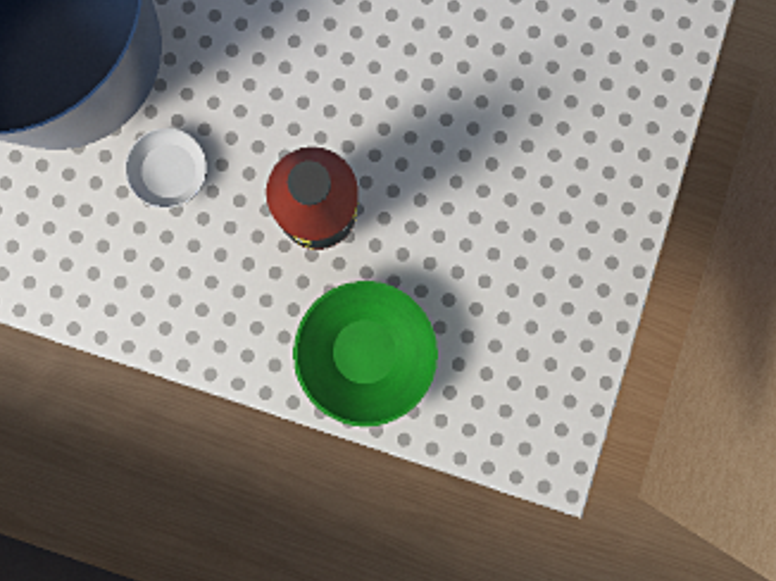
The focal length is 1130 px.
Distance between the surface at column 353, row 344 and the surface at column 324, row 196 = 23.5cm
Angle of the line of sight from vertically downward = 2 deg
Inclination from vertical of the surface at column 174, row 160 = 89 deg
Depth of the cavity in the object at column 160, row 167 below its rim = 1.9cm
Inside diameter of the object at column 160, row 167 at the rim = 6.8cm
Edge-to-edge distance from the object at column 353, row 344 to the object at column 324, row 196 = 3.5cm
